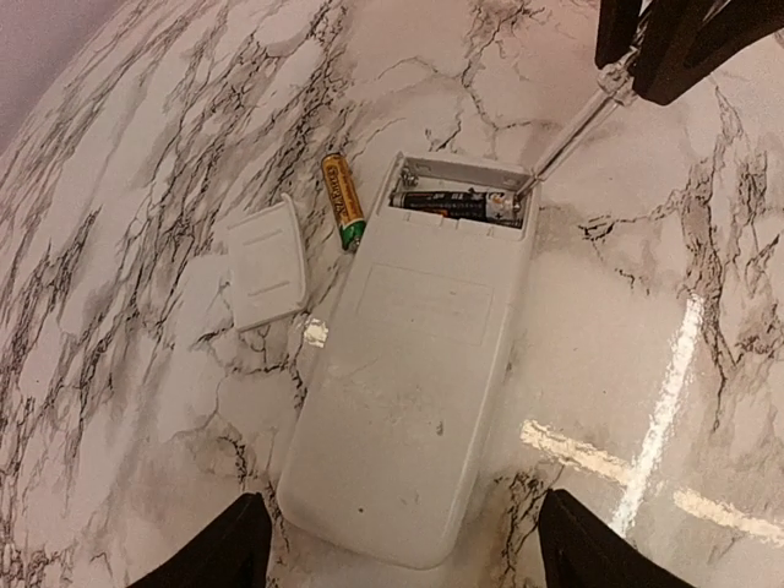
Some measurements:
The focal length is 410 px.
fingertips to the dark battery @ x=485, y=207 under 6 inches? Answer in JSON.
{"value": true}
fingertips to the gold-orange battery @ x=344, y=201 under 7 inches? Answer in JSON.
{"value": true}
